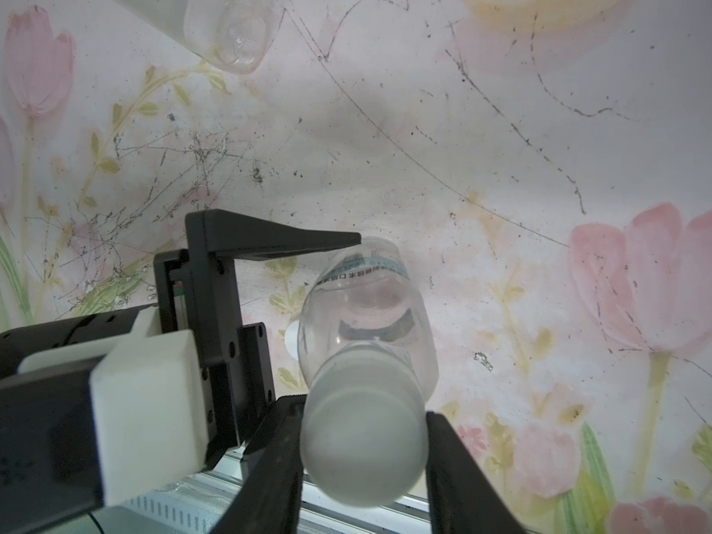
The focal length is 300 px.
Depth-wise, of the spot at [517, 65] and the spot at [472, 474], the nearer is the spot at [472, 474].
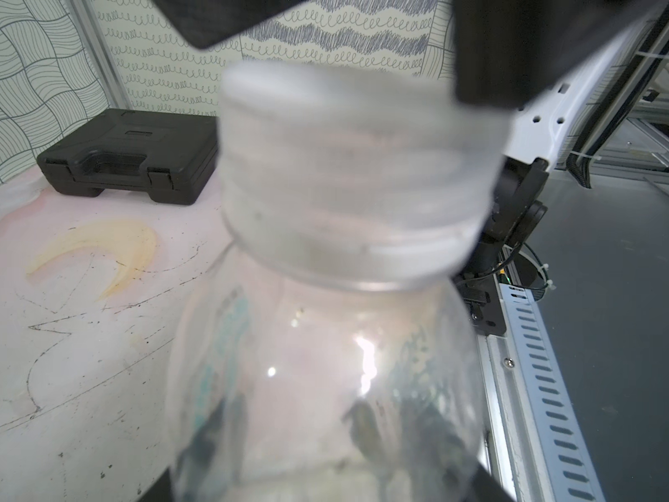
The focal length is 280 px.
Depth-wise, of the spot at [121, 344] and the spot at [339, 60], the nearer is the spot at [121, 344].
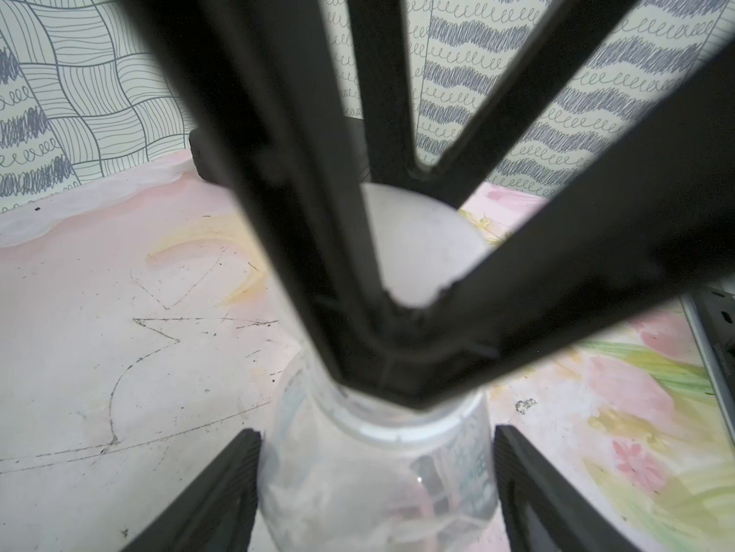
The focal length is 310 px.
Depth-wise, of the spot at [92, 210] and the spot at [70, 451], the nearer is the spot at [70, 451].
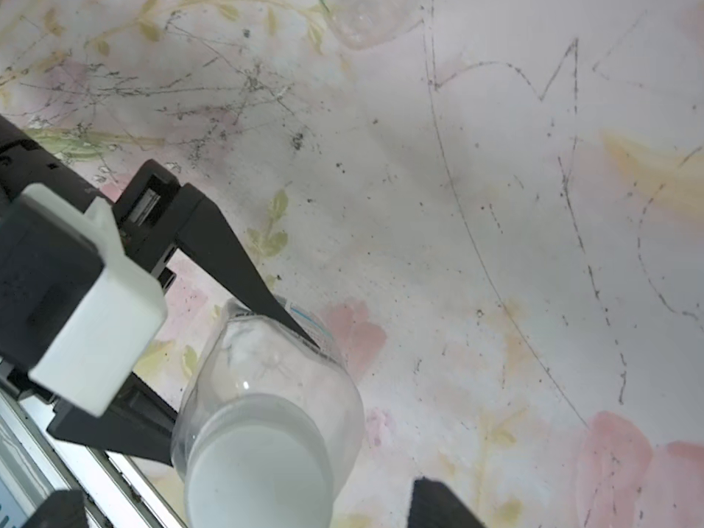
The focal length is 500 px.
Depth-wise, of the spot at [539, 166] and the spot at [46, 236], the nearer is the spot at [46, 236].
